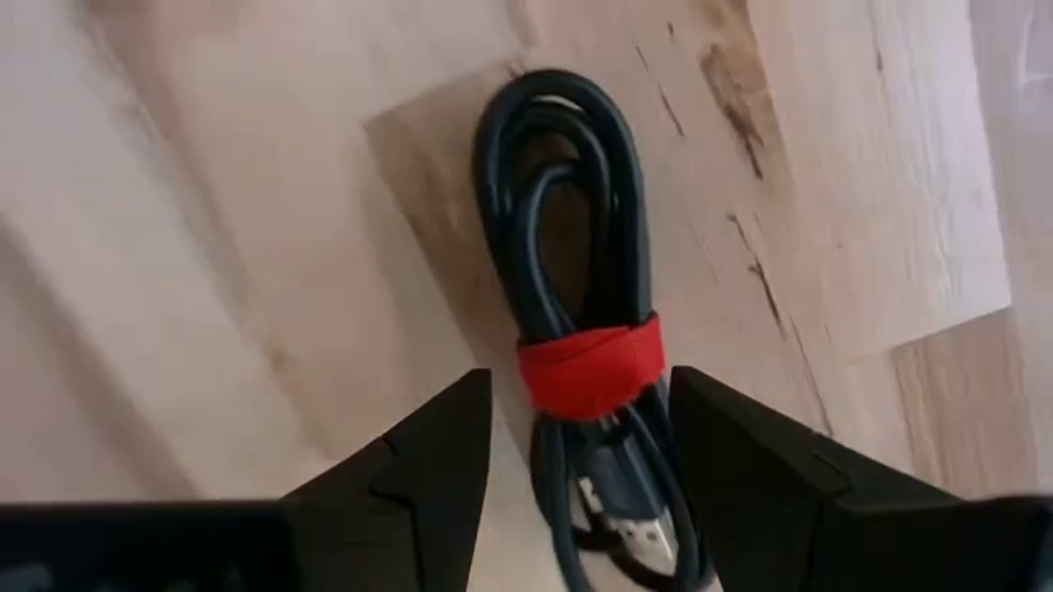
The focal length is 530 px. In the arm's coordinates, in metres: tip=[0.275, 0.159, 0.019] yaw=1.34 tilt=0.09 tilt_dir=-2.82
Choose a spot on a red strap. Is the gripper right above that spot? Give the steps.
Red strap: pixel (591, 372)
Where the gripper would land: (588, 379)
Error right in the image ≈ 0.001 m
Error up in the image ≈ 0.001 m
Image right, in the arm's axes = (cos(yaw), sin(yaw)) = (cos(1.34), sin(1.34)) = (0.229, 0.973)
Image up, in the arm's axes = (-sin(yaw), cos(yaw)) = (-0.973, 0.229)
Move = error right × image right + error up × image up = 0.001 × (0.229, 0.973) + 0.001 × (-0.973, 0.229) = (-0.001, 0.001) m
Goal = tip + move = (0.275, 0.159) + (-0.001, 0.001) = (0.274, 0.160) m
Distance to move = √((-0.001)² + 0.001²) = 0.001 m
Lined up (within 0.02 m)? 0.001 < 0.02, so yes
